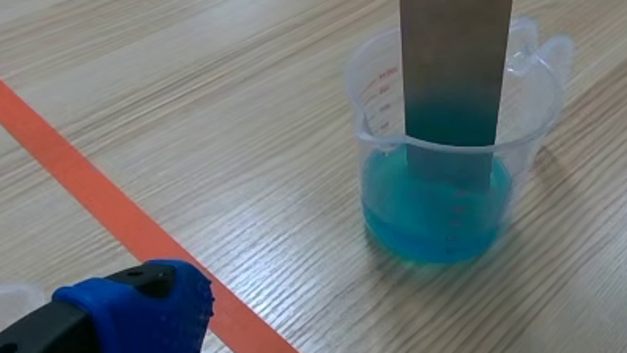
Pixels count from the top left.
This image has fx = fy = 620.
(1) Moving sideways at a steady speed, the blue liquid would exit the picture quickest by heading which way, right or left? Format: JSON
Solution: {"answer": "right"}
(2) With the camera held level facing north, which way from centre lies the blue liquid, west or east? Format: JSON
Solution: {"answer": "east"}
